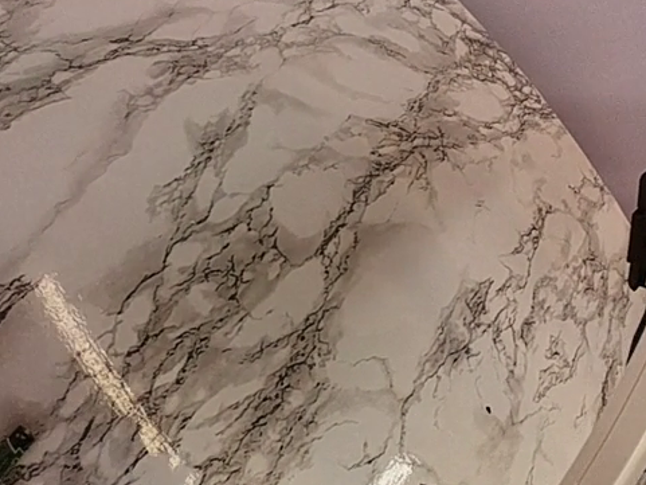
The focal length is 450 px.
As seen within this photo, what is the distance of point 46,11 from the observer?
0.261m

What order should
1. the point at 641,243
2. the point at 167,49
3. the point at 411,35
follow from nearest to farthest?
the point at 641,243, the point at 167,49, the point at 411,35

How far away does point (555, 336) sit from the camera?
13.53 inches

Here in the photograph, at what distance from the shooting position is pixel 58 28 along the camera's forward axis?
260 millimetres

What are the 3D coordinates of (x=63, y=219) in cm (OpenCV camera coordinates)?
(-14.0, -1.4, 21.8)

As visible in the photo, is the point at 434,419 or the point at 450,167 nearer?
the point at 434,419

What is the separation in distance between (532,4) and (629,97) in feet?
0.565

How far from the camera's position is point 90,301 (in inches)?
8.22

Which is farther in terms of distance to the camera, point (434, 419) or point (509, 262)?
point (509, 262)

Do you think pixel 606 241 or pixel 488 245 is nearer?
pixel 488 245

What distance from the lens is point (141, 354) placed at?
0.689 ft

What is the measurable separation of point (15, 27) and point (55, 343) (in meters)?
0.224

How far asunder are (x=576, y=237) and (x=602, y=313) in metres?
0.083

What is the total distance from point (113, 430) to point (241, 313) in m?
0.092

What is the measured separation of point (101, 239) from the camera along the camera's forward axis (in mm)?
223

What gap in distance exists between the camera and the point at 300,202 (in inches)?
11.25

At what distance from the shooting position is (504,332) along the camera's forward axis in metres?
0.318

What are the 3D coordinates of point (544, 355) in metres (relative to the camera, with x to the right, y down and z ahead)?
(0.179, 0.090, 0.329)

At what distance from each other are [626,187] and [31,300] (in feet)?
2.105

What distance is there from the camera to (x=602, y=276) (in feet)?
1.358

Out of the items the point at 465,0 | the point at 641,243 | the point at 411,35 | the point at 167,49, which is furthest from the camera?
the point at 465,0

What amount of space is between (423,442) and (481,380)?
0.067m

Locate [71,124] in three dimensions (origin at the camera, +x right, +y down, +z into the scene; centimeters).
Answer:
(-15.1, -7.3, 24.0)
